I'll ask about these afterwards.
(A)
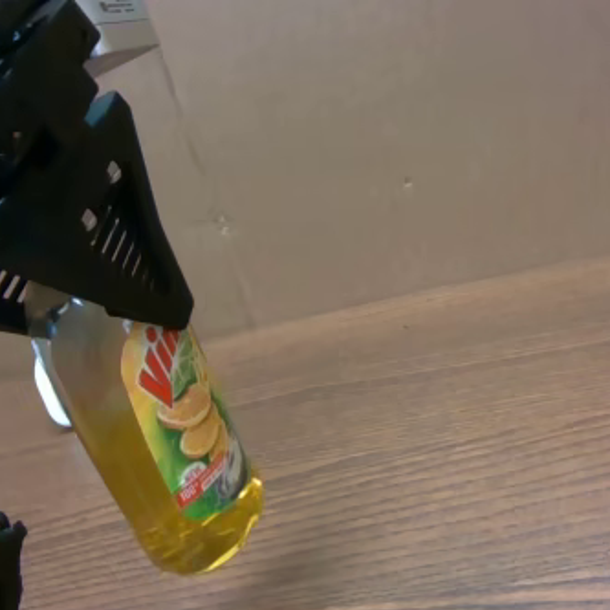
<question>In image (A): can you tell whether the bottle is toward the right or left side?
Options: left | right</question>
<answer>left</answer>
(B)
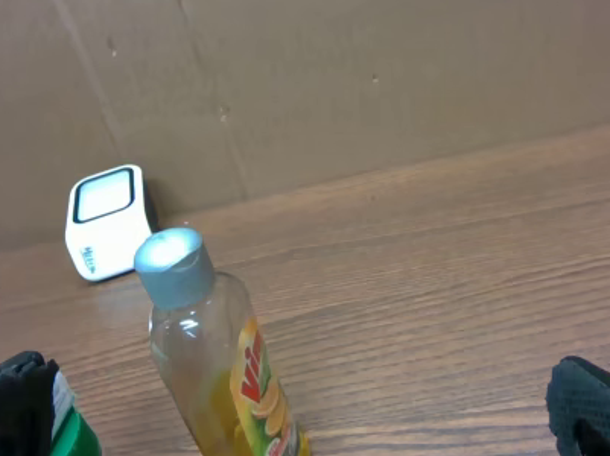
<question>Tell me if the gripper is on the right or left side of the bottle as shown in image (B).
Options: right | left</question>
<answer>right</answer>
